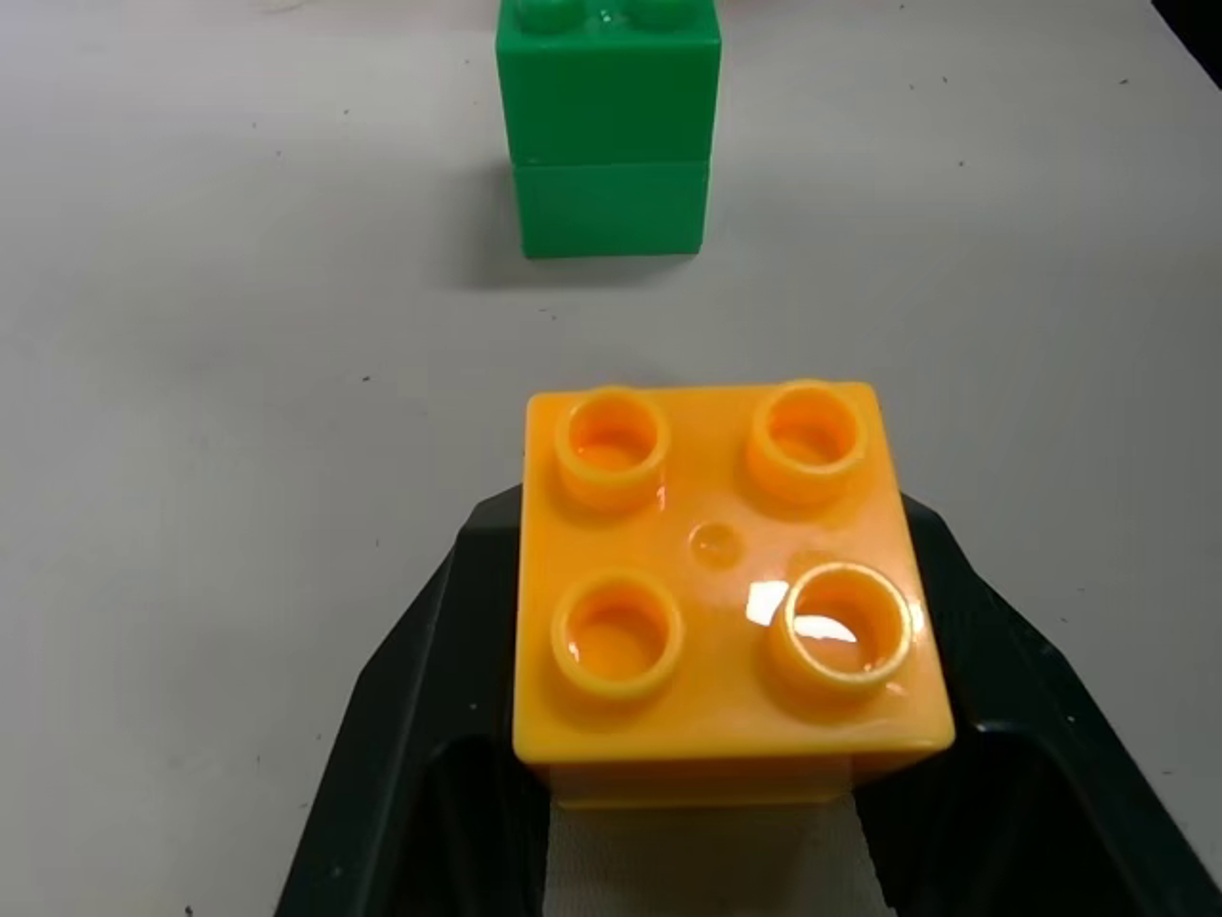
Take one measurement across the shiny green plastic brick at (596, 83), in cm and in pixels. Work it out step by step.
Physical size ≈ 3.2 cm
Edges: (501, 83), (716, 83)
Size in pixels = 716 − 501 = 215 px
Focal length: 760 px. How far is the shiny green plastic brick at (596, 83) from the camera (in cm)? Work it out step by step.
Depth = focal length × physical size / size in pixels = 760 × 3.2 / 215 = 11.3 cm
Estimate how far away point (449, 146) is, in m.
0.160
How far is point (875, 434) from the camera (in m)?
0.071
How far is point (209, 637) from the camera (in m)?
0.103
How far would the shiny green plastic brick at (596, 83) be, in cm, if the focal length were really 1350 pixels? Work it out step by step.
Depth = focal length × physical size / size in pixels = 1350 × 3.2 / 215 = 20.1 cm
